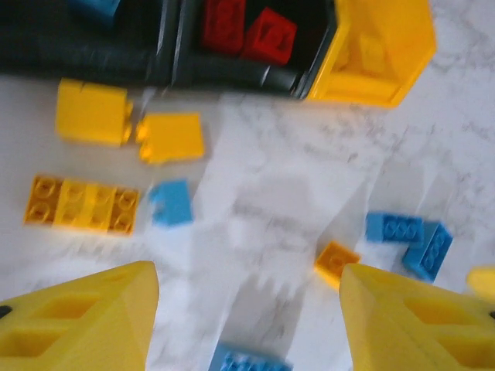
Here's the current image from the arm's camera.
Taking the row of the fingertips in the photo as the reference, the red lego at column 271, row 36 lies above it.
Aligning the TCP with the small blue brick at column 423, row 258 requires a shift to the right.
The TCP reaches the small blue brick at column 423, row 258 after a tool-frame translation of 19 centimeters to the right, 16 centimeters down and 18 centimeters forward.
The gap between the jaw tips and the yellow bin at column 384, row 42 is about 32 centimeters.
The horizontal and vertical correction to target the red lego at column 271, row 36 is 2 centimeters to the right and 6 centimeters up.
